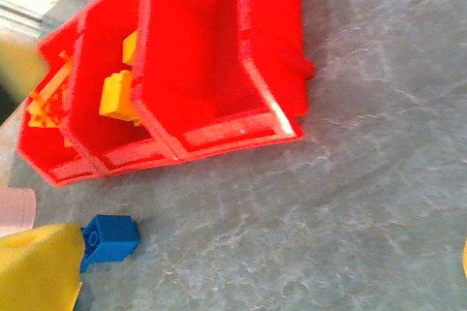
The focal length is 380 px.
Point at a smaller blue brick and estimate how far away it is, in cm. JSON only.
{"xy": [110, 235], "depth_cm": 35.2}
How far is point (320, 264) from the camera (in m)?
0.25
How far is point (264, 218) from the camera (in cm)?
28.9
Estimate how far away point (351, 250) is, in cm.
24.0
